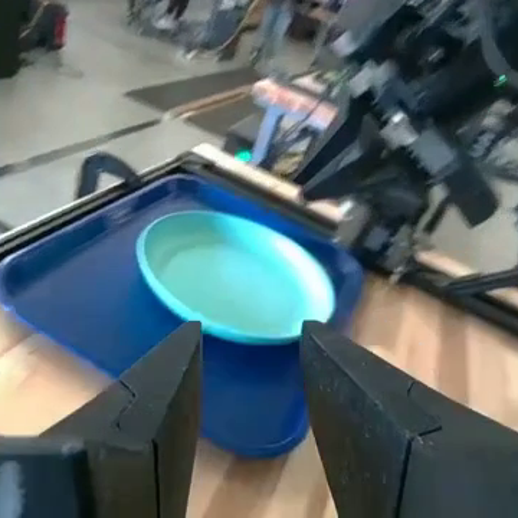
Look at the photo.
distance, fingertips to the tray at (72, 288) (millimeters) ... 445
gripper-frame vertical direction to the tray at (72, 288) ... down
